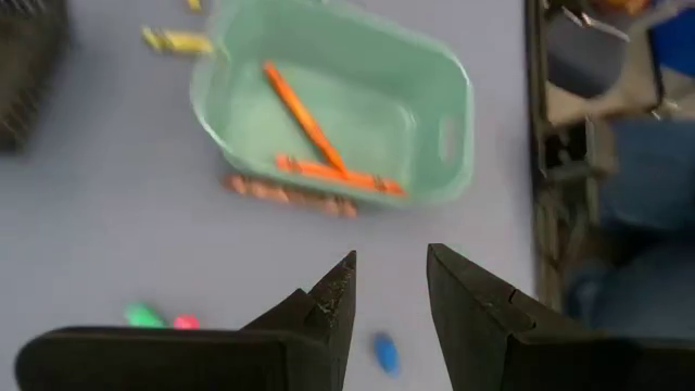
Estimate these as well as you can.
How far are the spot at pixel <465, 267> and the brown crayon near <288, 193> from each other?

Approx. 15.7 centimeters

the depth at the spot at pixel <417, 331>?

Approx. 23.9 centimeters

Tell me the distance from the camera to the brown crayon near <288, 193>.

Approx. 22.5 centimeters

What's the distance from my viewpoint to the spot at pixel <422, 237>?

Approx. 25.8 centimeters

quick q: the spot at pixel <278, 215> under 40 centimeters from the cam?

Yes

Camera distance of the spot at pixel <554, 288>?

Approx. 28.1 centimeters

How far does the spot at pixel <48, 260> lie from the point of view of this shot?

Approx. 18.4 centimeters

